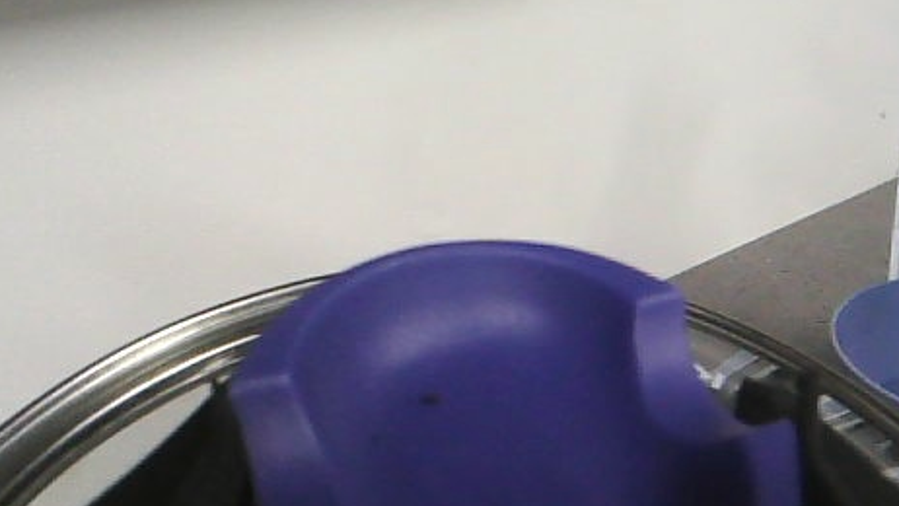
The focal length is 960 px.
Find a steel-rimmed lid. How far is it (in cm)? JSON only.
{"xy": [67, 411], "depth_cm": 15.9}
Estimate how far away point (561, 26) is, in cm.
56.1
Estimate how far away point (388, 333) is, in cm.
11.7
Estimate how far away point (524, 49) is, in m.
0.551
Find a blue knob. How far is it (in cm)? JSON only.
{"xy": [514, 452], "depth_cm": 11.0}
